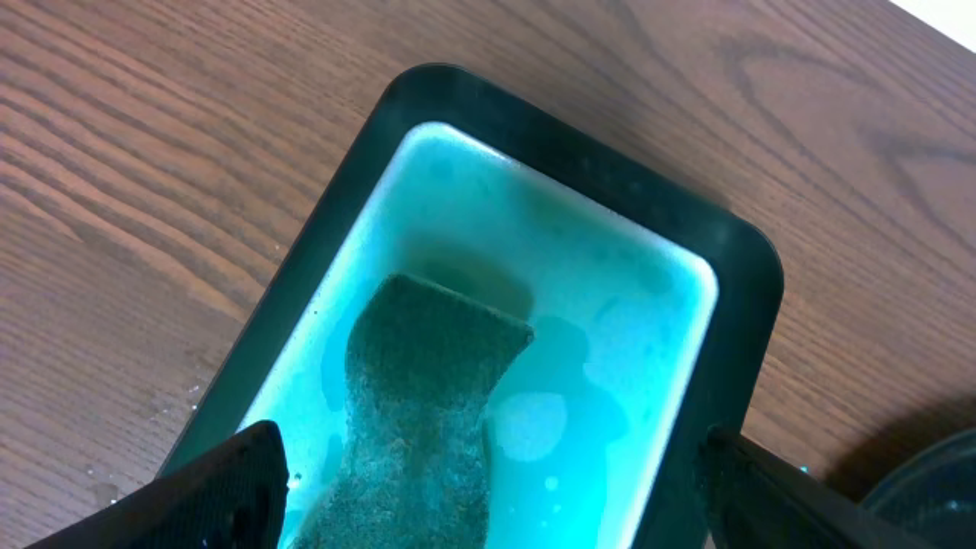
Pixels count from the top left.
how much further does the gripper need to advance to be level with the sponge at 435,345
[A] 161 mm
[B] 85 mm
B
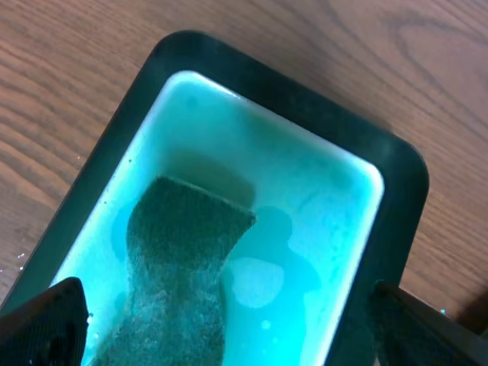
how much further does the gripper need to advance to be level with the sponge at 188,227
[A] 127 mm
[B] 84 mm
B
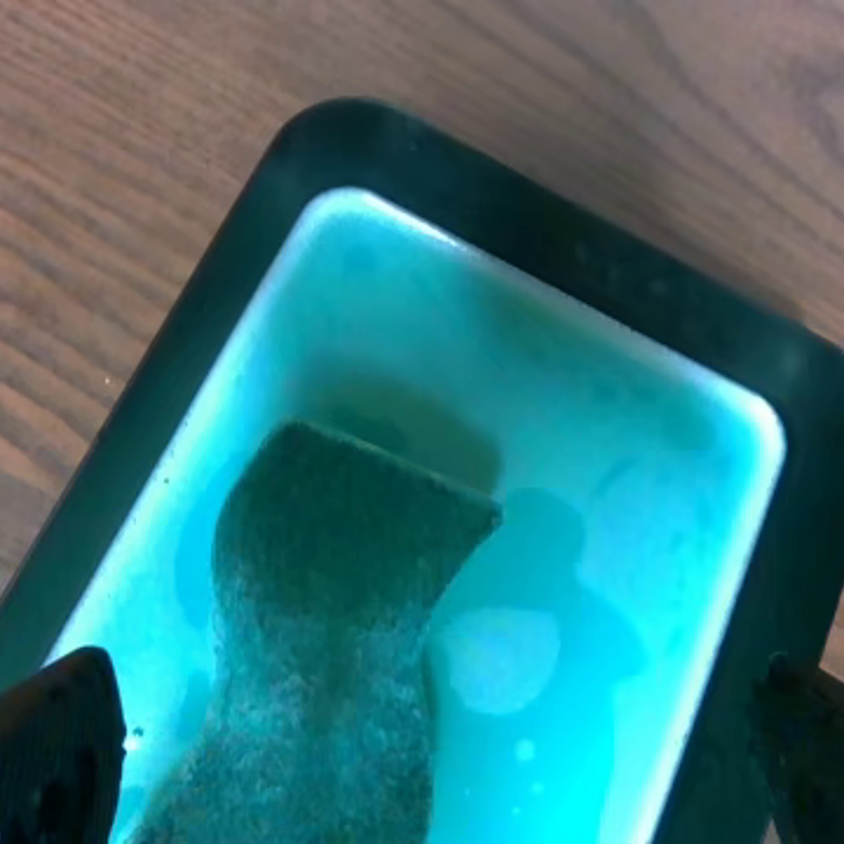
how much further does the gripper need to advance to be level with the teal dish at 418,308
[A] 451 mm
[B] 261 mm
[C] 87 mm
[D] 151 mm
D
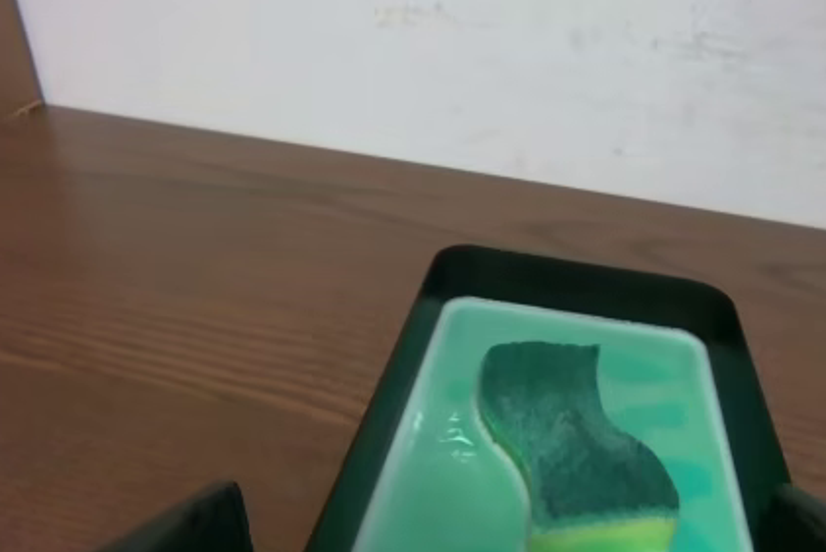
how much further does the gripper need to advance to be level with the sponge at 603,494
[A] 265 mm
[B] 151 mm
B
